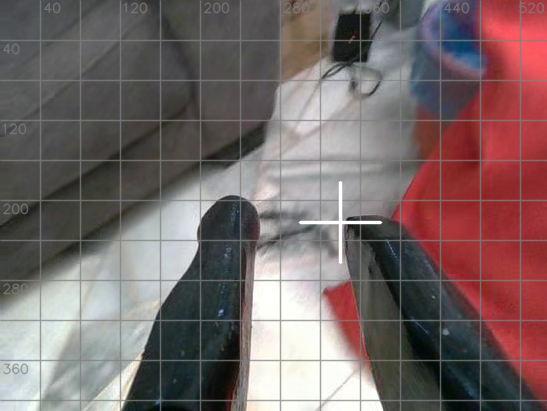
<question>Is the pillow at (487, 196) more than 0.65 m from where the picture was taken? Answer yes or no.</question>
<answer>no</answer>
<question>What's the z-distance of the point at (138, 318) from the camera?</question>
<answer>0.626 m</answer>
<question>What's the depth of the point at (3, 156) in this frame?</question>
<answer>0.432 m</answer>
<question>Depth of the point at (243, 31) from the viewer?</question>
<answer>0.568 m</answer>
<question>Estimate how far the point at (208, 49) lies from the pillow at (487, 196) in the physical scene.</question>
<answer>0.452 m</answer>
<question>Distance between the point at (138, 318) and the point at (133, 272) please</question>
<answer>0.094 m</answer>
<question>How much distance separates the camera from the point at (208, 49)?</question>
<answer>0.549 m</answer>
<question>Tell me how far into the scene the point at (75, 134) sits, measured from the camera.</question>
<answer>0.473 m</answer>
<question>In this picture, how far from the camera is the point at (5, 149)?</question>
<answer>0.429 m</answer>
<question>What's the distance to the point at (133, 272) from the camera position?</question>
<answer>0.680 m</answer>
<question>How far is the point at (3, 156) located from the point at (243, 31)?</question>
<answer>0.385 m</answer>
